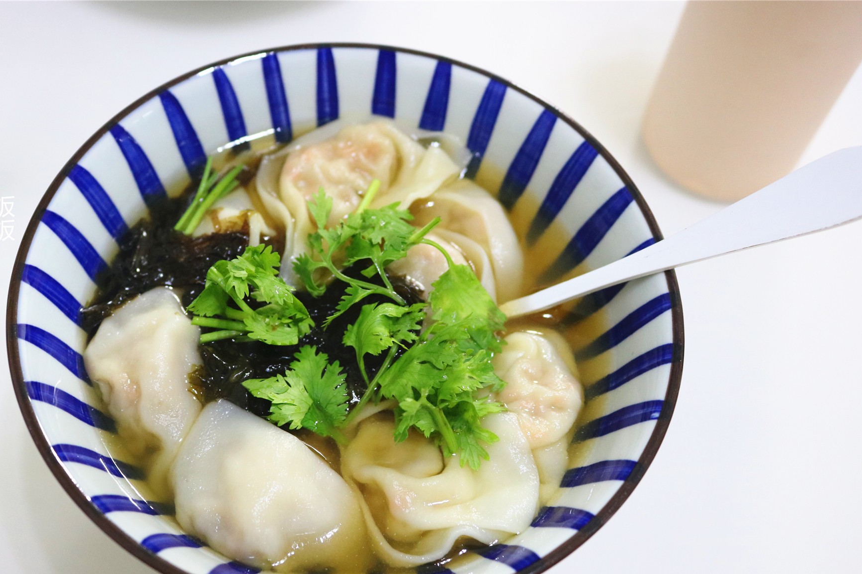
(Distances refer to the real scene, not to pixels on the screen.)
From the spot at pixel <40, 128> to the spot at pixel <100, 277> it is 10 cm.
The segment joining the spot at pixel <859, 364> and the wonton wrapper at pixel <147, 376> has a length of 23 cm.
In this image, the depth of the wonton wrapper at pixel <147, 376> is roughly 26 cm.
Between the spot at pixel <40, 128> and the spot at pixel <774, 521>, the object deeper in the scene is the spot at pixel <40, 128>.
